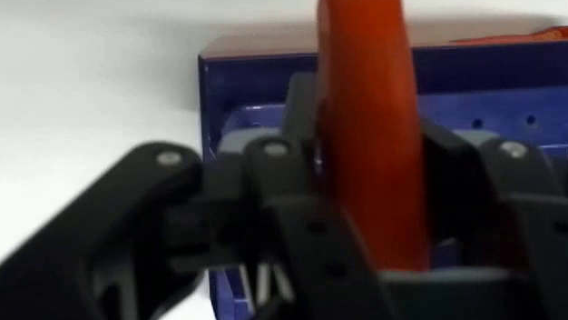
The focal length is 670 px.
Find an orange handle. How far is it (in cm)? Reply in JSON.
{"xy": [367, 86], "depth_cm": 13.8}
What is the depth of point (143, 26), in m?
0.314
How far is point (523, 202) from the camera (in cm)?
10.5
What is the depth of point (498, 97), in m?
0.243
